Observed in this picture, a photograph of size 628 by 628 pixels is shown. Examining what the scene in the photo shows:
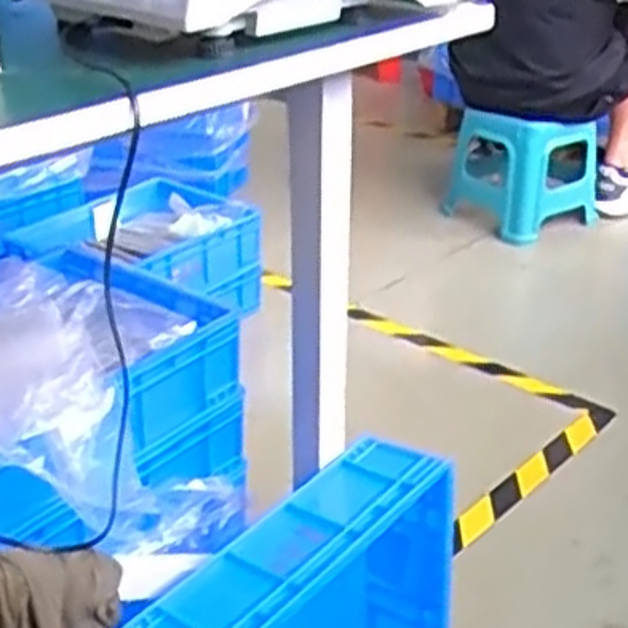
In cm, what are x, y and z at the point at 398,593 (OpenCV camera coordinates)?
(9.6, 31.6, 113.4)

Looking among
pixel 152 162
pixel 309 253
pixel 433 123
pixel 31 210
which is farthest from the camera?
pixel 433 123

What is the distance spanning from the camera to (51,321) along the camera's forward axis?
1.121 meters

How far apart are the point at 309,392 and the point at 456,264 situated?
3.970 feet

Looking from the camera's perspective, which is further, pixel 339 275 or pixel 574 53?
pixel 574 53

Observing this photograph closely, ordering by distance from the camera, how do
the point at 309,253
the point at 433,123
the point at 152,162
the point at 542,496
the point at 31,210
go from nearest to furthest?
the point at 309,253
the point at 542,496
the point at 31,210
the point at 152,162
the point at 433,123

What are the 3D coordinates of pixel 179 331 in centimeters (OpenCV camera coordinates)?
(-14.7, 1.9, 109.3)

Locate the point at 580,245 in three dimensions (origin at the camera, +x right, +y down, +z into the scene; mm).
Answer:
(596, -154, 2251)

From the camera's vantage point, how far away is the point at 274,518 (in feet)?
3.192

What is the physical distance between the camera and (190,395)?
1.067 metres

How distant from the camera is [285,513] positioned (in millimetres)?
990

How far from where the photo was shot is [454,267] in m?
2.181

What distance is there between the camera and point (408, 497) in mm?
988

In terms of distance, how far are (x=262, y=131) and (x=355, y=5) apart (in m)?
1.505

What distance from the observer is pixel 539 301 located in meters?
2.232

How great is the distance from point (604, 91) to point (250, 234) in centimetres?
86.6

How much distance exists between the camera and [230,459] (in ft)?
3.789

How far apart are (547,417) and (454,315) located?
59.3cm

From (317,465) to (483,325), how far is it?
48.86 inches

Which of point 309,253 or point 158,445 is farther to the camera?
point 158,445

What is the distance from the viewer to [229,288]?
1.864 metres

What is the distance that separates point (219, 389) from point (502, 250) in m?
1.226

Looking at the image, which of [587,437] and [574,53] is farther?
[574,53]
